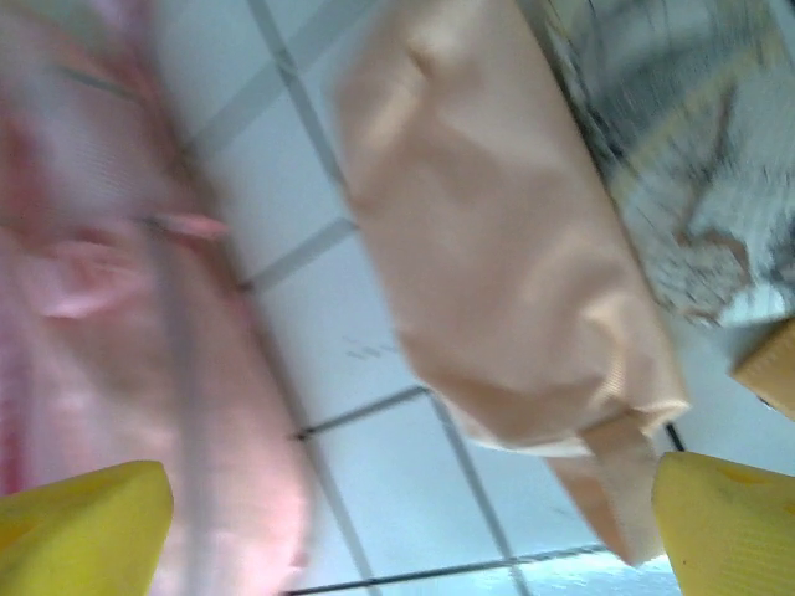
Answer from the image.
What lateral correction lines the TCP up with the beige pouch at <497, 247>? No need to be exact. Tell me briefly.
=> 4 cm to the right, roughly.
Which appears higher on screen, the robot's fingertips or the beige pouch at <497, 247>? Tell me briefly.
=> In the picture, the beige pouch at <497, 247> appears higher than the robot's fingertips.
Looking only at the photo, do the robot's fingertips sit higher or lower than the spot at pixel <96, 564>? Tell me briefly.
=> In the photo, the robot's fingertips appear higher than the spot at pixel <96, 564>.
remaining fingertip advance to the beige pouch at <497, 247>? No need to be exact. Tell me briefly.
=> The beige pouch at <497, 247>: 13 cm.
